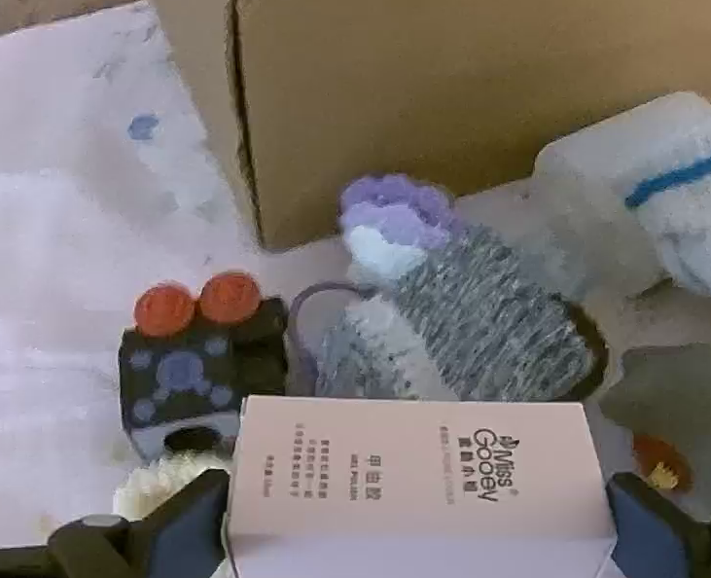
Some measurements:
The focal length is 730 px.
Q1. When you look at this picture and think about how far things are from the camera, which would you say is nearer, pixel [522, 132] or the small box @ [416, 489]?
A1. small box @ [416, 489]

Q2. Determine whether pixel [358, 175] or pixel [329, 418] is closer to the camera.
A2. pixel [329, 418]

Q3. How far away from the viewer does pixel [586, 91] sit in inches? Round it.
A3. 10

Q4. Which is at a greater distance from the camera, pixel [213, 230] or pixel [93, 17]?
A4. pixel [93, 17]

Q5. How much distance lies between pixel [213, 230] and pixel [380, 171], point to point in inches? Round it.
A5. 3

